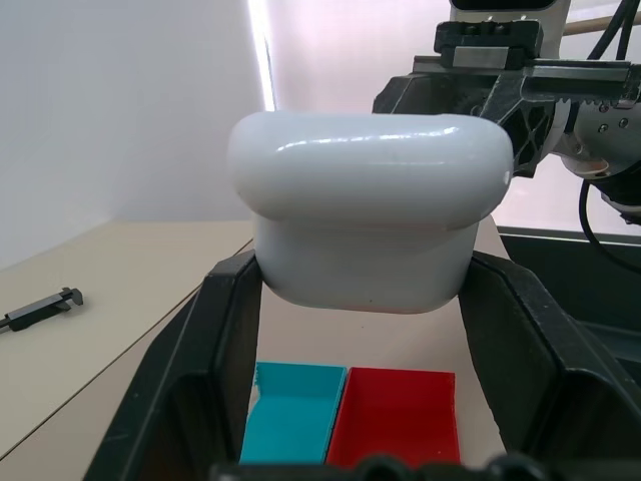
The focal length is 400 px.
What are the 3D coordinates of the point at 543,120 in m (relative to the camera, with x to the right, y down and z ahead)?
(0.076, -0.042, 0.132)

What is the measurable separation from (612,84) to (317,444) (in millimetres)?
239

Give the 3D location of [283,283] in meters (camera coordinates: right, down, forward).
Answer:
(-0.009, 0.009, 0.094)

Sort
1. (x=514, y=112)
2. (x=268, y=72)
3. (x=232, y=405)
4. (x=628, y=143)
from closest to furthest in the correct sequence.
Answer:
(x=232, y=405) < (x=514, y=112) < (x=628, y=143) < (x=268, y=72)

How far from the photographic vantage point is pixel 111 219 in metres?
0.819

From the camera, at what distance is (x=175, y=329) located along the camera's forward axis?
0.220 ft

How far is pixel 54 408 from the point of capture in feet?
1.010

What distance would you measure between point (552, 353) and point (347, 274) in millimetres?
43

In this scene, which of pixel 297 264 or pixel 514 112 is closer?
pixel 297 264

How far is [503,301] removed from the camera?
2.94 inches

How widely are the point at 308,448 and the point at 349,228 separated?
218 mm

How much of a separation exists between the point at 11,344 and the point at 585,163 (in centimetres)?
53.4

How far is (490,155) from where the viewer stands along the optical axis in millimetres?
67

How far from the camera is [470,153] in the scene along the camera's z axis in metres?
0.067

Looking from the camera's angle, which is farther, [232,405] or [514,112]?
[514,112]

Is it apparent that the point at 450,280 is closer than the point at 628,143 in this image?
Yes

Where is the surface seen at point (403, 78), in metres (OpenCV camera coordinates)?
(0.033, -0.065, 0.153)

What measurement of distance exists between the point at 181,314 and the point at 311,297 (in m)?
0.034

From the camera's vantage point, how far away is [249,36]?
37.48 inches

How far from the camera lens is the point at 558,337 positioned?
0.062 metres

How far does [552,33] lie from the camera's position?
0.143 meters

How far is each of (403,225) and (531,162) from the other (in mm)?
99

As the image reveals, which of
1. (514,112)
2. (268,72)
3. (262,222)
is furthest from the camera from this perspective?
(268,72)
